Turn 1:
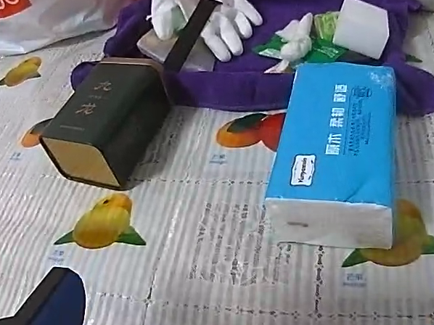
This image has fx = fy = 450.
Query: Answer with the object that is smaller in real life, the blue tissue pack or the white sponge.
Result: The white sponge
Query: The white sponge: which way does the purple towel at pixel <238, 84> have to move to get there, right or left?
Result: Right
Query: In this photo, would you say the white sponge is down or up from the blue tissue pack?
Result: Up
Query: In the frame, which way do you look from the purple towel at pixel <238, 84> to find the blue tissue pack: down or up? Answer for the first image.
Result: Down
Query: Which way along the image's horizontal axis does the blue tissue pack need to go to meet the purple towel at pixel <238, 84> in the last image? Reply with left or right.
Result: Left
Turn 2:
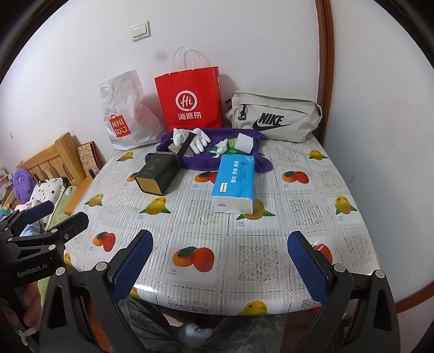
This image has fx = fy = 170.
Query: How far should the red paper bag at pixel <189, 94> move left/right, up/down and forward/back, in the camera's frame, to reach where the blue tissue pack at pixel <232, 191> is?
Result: Right: 5.6 inches, down: 13.7 inches and back: 8.0 inches
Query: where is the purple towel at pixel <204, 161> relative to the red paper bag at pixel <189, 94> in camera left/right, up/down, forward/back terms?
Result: Right: 2.7 inches, down: 10.4 inches and back: 2.7 inches
